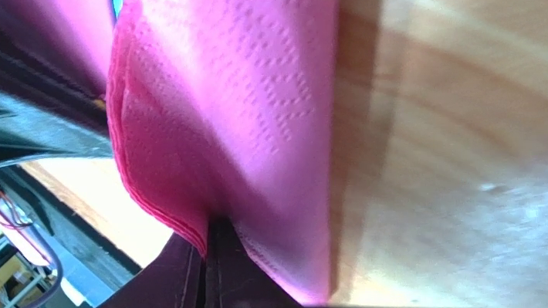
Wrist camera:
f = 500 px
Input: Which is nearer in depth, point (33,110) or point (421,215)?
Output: point (421,215)
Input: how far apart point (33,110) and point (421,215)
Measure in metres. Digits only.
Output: 0.11
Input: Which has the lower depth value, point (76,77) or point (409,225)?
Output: point (409,225)
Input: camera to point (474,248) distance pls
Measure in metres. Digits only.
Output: 0.10
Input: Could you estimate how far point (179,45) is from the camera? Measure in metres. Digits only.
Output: 0.09
